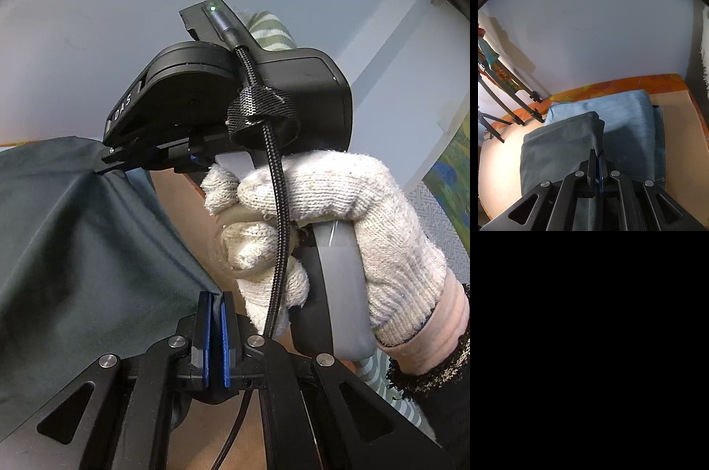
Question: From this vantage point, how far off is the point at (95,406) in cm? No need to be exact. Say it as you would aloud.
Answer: four centimetres

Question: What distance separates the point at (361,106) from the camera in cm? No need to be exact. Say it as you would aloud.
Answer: seventy-two centimetres

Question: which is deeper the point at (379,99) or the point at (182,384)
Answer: the point at (379,99)

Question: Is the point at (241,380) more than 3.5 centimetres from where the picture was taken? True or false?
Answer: true

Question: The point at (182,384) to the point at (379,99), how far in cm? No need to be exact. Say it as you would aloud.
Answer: one hundred five centimetres

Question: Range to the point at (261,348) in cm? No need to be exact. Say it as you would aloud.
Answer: seven centimetres

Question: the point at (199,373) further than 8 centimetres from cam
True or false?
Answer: false

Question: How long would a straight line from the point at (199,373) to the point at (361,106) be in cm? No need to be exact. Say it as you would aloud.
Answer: one hundred three centimetres

